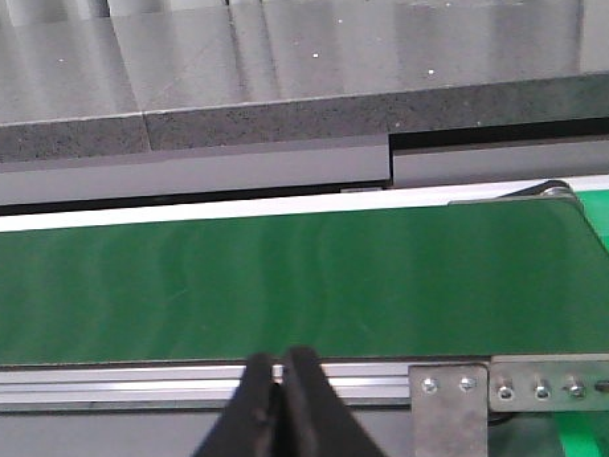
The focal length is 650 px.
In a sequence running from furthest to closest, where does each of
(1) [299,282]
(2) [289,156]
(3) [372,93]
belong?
(2) [289,156] → (3) [372,93] → (1) [299,282]

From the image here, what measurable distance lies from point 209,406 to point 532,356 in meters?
0.150

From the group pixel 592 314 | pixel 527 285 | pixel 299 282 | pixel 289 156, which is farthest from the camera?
pixel 289 156

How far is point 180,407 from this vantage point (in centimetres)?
31.9

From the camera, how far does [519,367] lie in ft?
0.937

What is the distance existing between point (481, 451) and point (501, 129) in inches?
14.21

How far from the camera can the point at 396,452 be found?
1.097 ft

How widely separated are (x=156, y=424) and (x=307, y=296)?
119 mm

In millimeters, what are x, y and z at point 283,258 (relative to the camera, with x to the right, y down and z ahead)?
(-12, 18, 383)

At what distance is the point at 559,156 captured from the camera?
60.1cm

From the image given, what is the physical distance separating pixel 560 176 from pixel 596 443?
14.19 inches

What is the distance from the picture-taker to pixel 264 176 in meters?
0.627

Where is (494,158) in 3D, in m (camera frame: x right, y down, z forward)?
(0.173, -0.064, 0.606)

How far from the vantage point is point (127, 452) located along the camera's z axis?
356 millimetres

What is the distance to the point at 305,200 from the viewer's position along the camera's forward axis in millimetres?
615

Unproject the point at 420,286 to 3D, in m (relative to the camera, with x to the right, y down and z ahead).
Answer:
(0.060, 0.030, 0.343)

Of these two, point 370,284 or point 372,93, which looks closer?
point 370,284

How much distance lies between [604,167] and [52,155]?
1.671 ft

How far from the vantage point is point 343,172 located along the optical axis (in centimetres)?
61.9

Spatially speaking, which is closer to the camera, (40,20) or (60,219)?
(60,219)

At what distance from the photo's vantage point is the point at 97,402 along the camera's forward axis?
319 millimetres

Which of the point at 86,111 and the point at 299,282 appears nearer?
the point at 299,282

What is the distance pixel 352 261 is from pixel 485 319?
0.086 meters
